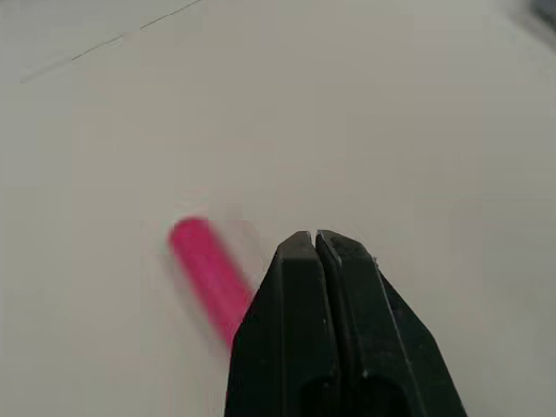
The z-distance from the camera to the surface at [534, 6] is 10.0 inches.
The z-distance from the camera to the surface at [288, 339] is 2.4 inches.
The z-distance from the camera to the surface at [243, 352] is 2.5 inches.
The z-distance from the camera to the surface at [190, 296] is 7.3 inches.
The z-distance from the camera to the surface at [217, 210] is 8.1 inches.
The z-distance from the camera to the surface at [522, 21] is 9.8 inches.
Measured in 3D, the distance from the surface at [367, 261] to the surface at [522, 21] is 9.8 inches.
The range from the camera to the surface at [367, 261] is 2.9 inches.
